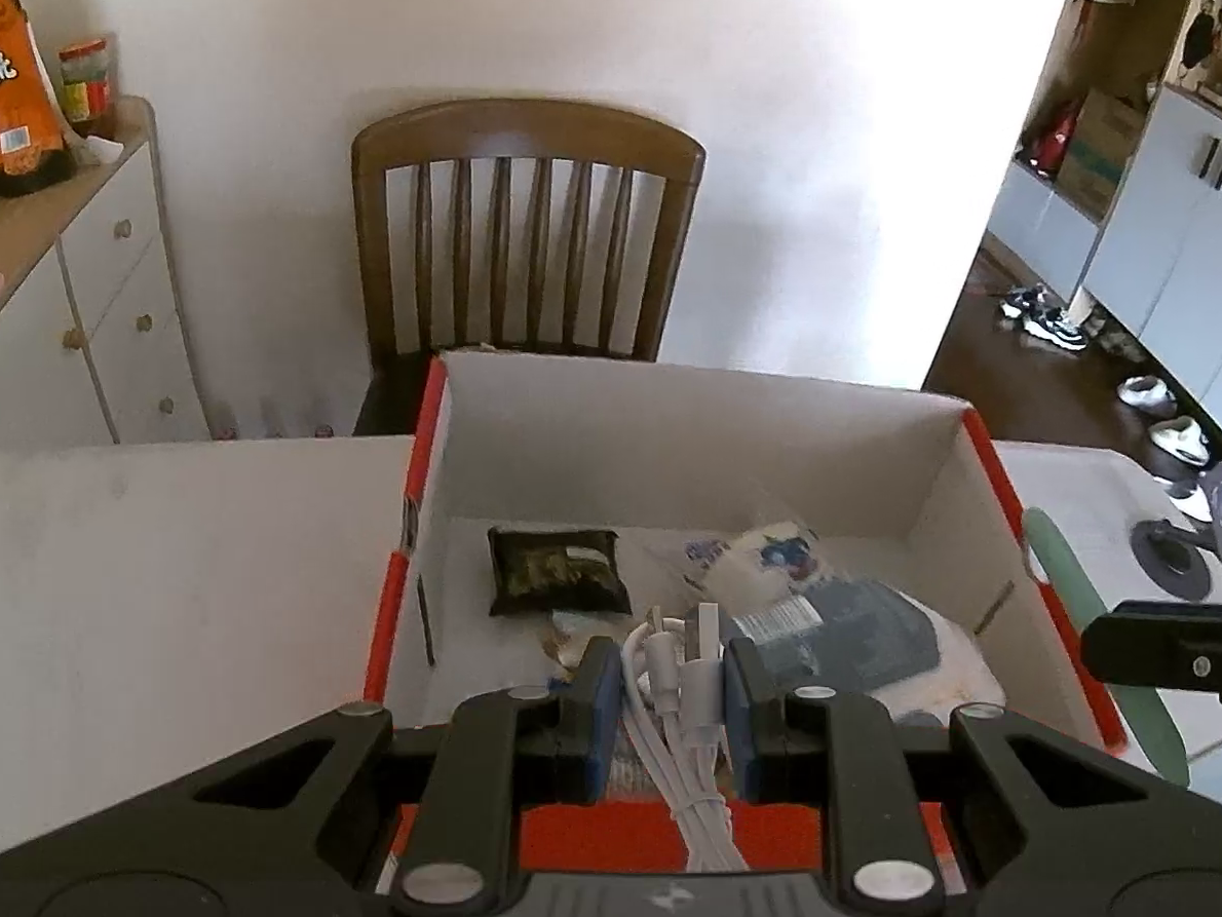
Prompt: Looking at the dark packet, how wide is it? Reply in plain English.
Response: For the dark packet, the width is 0.040 m.

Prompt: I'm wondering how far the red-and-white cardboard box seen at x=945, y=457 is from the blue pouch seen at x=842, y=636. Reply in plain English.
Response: The Euclidean distance from the blue pouch to the red-and-white cardboard box measures 0.170 m.

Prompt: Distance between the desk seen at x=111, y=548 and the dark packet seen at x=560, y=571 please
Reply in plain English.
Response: The actual distance between the desk and the dark packet is close to 0.263 m.

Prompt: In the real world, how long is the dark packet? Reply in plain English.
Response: At its longest, the dark packet measures roughly 0.060 m.

